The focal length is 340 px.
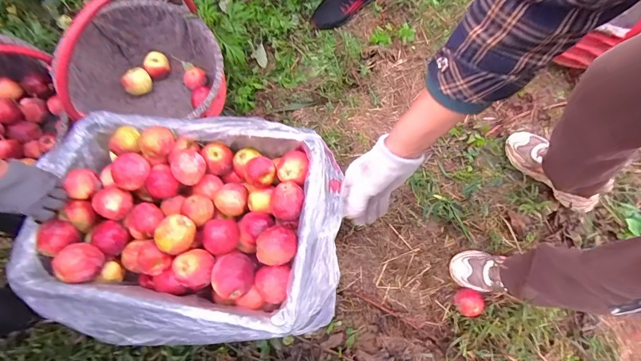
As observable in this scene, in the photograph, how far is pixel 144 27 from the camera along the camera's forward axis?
3.070 ft

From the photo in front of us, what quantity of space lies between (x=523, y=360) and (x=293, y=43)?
1.03 m

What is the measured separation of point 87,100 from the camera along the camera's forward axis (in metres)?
0.90

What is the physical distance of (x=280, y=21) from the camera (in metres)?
1.05

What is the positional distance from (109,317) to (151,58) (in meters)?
0.71

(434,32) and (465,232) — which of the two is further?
(434,32)

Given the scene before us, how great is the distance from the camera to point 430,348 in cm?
78.2

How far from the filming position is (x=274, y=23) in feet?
3.44

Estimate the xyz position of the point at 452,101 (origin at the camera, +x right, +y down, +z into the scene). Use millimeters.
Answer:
(134, -80, 345)

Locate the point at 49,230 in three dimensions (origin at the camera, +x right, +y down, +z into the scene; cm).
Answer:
(-46.9, 8.6, 58.9)

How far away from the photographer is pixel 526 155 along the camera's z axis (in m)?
0.87

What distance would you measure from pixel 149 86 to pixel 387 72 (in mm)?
680

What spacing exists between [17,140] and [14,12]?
439 mm

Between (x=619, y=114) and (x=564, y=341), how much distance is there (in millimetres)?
556

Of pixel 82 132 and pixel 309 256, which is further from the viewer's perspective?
pixel 82 132

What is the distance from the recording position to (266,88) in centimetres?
101.6

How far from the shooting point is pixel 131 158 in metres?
0.64

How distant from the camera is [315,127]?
3.195ft

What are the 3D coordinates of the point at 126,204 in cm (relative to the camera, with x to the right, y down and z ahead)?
(-37.1, 4.6, 65.4)

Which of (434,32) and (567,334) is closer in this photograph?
(567,334)

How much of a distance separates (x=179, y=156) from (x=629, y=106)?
0.76 metres

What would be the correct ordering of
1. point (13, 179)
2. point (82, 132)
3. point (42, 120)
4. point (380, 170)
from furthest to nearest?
point (42, 120), point (82, 132), point (13, 179), point (380, 170)

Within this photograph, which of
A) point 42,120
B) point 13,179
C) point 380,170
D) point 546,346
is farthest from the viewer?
point 42,120
